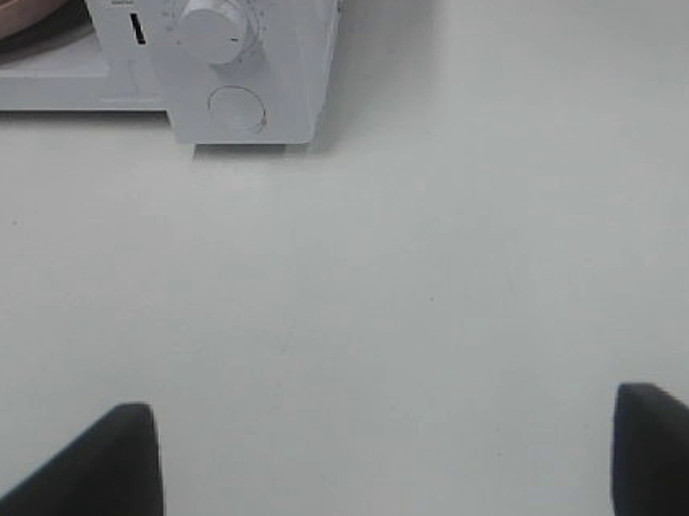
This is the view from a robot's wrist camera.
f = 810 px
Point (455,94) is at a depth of 57 cm.
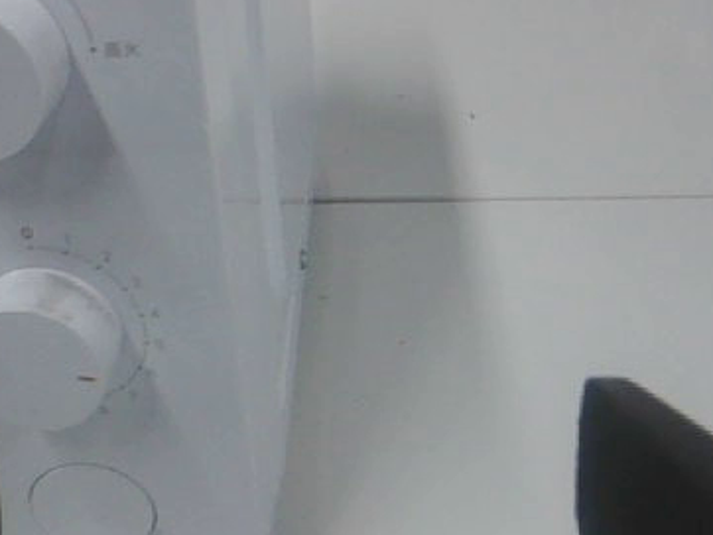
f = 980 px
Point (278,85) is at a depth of 34 cm.
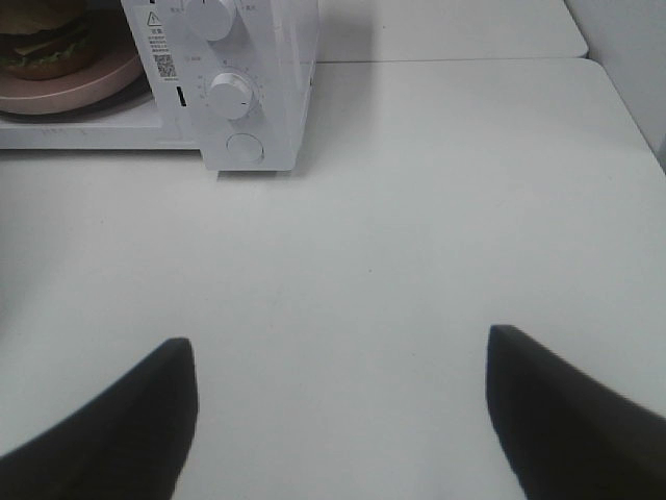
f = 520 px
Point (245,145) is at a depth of 50 cm.
